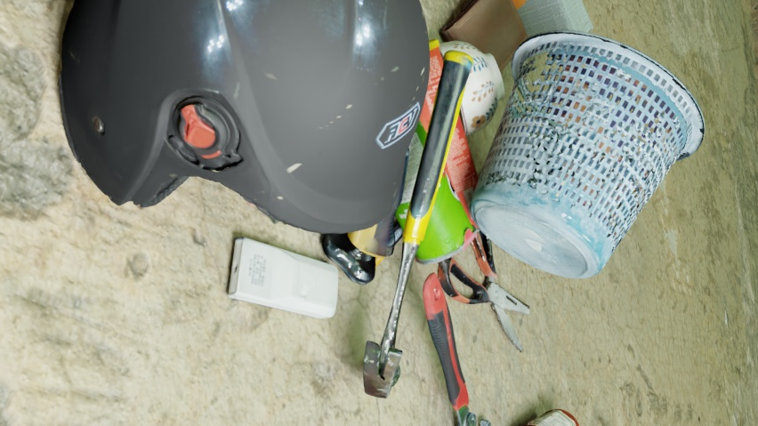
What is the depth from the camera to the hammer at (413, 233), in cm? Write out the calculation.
Edge pixels: (455, 53), (374, 395)
Physical span across the view ~ 32.3 cm
Apparent span = sqrt((455 - 374)**2 + (395 - 53)**2) = 351 px
Focal length ~ 820 px
Distance from the camera = focal length * physical span / apparent span = 820 * 32.3 / 351 = 75.5 cm
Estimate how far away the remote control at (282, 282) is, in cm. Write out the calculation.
Edge pixels: (230, 265), (337, 291)
Physical span across the view ~ 9.5 cm
Apparent span = sqrt((337 - 230)**2 + (291 - 265)**2) = 110 px
Distance from the camera = focal length * physical span / apparent span = 820 * 9.5 / 110 = 70.8 cm
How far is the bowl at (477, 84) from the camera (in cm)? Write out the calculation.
Edge pixels: (450, 41), (478, 129)
Physical span across the view ~ 10.8 cm
Apparent span = sqrt((478 - 450)**2 + (129 - 41)**2) = 92 px
Distance from the camera = focal length * physical span / apparent span = 820 * 10.8 / 92 = 96.3 cm
